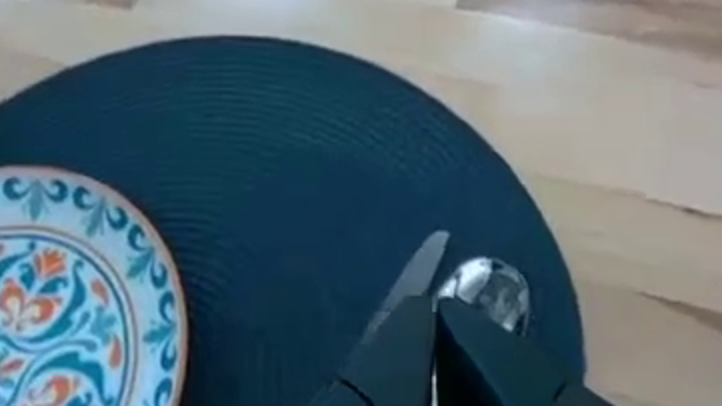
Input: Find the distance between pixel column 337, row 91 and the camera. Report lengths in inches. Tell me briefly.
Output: 13.9in from the camera.
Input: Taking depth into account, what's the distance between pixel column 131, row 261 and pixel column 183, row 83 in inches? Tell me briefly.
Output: ~4.5in
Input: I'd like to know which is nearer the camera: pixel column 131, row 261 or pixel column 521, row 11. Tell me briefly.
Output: That would be pixel column 131, row 261.
